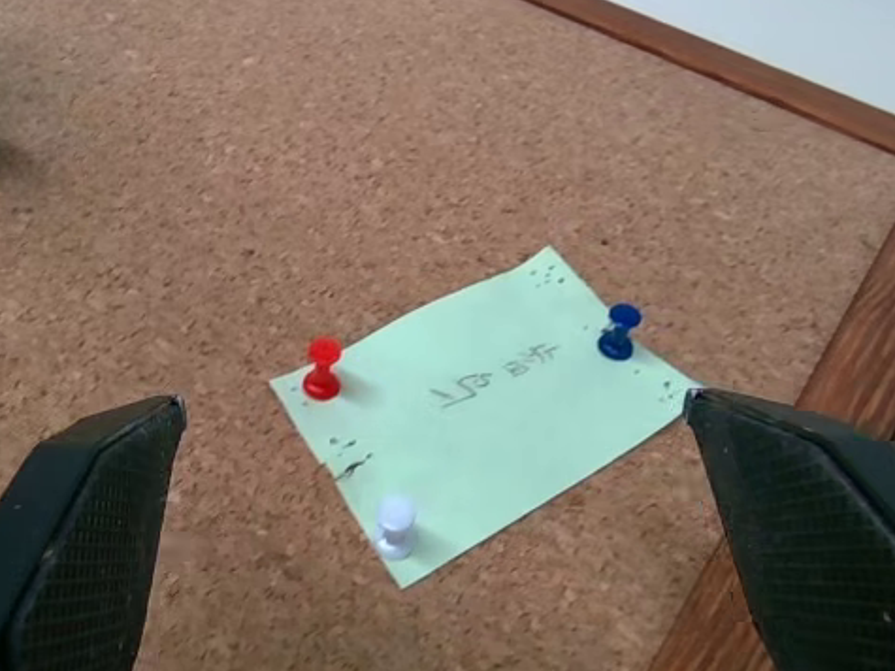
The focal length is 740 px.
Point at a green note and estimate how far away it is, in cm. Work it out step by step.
Position in the image: (485, 406)
Opposite edges: (336, 481), (622, 305)
Size in pixels = √((622 − 336)² + (481 − 305)²) = 336 px
True size ≈ 7.1 cm
Distance = focal length × true size ÷ size in pixels = 740 × 7.1 ÷ 336 = 15.6 cm
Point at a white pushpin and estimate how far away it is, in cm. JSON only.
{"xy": [394, 524], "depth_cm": 12.3}
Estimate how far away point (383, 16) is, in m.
0.248
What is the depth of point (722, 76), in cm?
23.5
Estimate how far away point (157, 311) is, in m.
0.163
